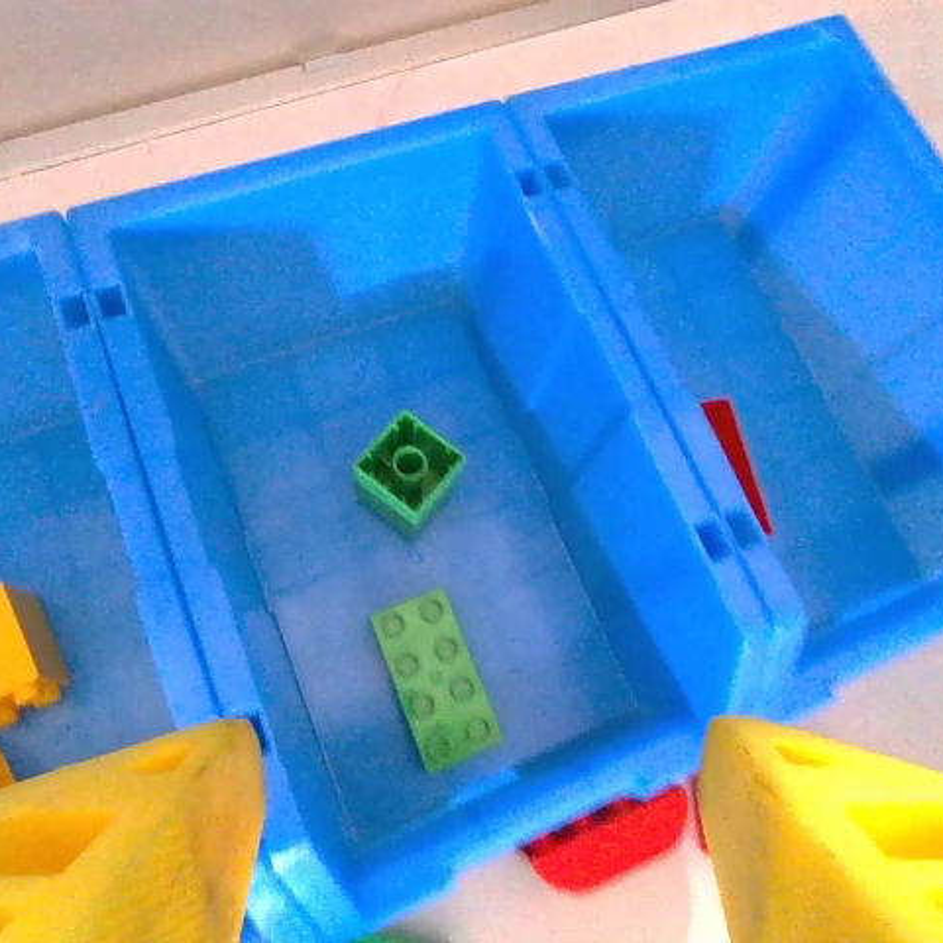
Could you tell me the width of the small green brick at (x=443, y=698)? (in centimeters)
3.1 centimeters
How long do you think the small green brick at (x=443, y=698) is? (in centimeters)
6.2 centimeters
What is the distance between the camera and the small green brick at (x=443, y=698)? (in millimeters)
294 millimeters
